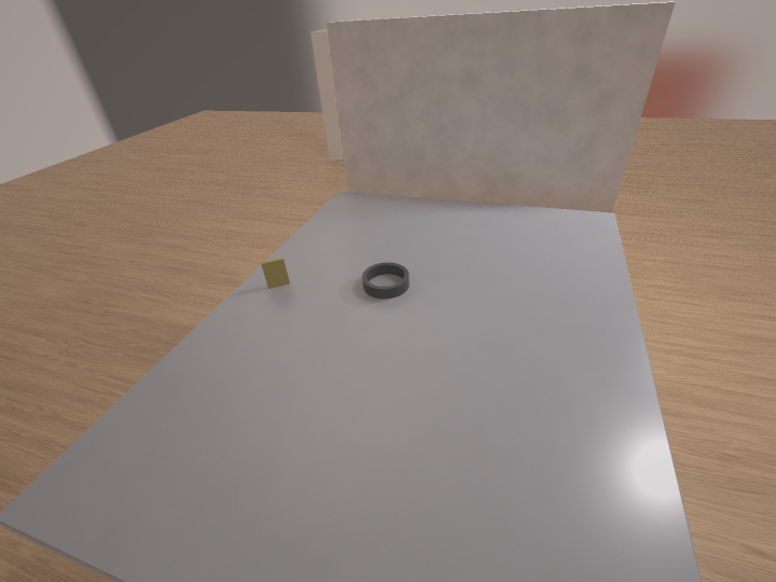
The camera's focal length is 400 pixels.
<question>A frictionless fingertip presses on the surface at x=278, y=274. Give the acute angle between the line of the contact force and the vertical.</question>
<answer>Approximately 90°.</answer>
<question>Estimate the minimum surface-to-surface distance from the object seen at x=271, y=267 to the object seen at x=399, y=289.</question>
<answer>Approximately 0.155m.</answer>
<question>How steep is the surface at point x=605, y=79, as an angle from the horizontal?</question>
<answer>Approximately 90°.</answer>
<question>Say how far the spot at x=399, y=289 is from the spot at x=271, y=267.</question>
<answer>Approximately 0.260m.</answer>
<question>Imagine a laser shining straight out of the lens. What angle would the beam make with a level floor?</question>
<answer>Approximately 37°.</answer>
